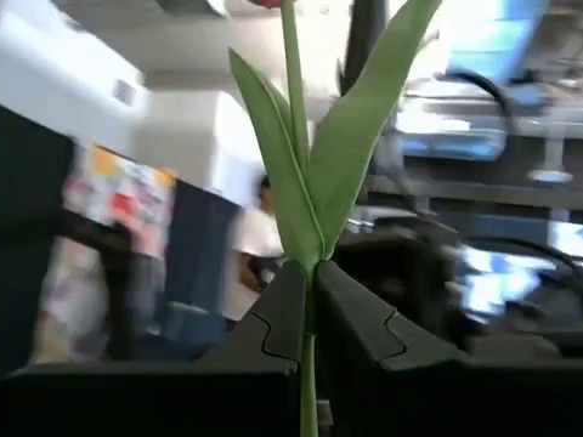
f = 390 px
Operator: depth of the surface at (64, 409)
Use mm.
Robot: 33
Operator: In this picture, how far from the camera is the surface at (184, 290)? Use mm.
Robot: 3249
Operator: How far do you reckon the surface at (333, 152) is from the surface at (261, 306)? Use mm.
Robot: 67
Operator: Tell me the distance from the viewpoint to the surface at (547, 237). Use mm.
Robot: 3957
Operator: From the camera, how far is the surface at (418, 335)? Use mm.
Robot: 66
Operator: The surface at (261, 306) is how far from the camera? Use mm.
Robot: 76
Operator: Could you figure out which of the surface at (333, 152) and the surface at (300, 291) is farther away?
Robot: surface at (333, 152)
